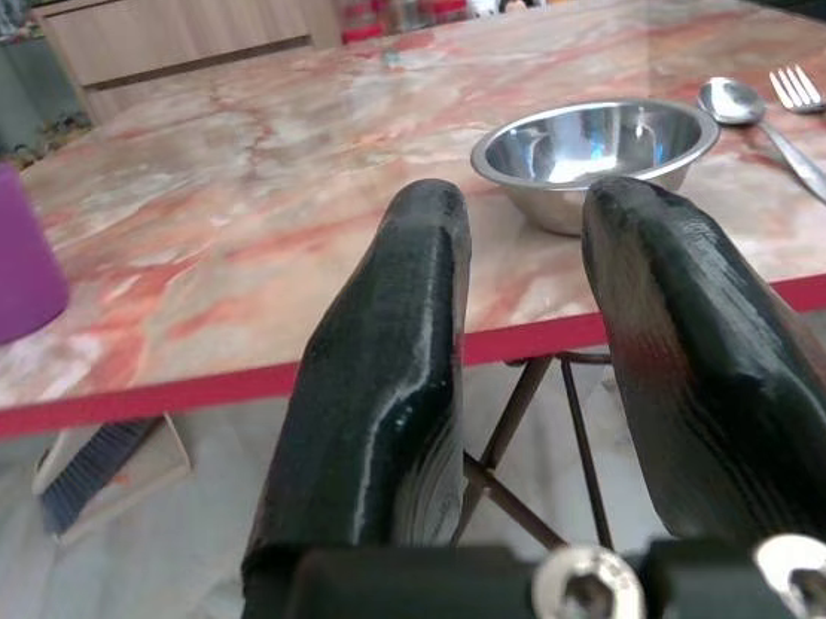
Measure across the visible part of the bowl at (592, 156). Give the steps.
Actual size ≈ 11.0 cm
Opposite edges: (508, 197), (694, 108)
Size in pixels = √((694 - 508)² + (197 - 108)²) = 206 px
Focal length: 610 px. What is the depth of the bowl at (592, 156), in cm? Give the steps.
Distance from the camera = focal length · actual size / size in pixels = 610 · 11.0 / 206 = 32.6 cm
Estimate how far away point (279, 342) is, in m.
0.29
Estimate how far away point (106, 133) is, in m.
0.84
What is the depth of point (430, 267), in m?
0.07
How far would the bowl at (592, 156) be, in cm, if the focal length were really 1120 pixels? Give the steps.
Distance from the camera = focal length · actual size / size in pixels = 1120 · 11.0 / 206 = 59.8 cm
